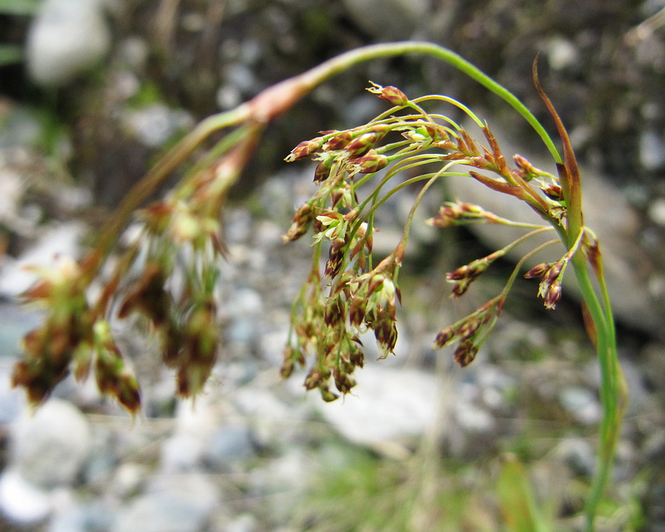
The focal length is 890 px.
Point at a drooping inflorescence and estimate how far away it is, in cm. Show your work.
Pixel: (354, 225)
Edges: (284, 375), (486, 125)
Apparent size = √((486 − 284)² + (375 − 125)²) = 321 px
Actual size ≈ 2.6 cm
Depth = focal length × actual size ÷ apparent size = 890 × 2.6 ÷ 321 = 7.2 cm
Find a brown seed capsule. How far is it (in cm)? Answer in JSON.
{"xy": [389, 94], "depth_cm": 7.1}
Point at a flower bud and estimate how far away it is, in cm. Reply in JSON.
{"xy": [369, 162], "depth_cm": 6.9}
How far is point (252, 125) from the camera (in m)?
0.067
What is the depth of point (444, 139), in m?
0.071
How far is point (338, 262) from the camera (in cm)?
7.2
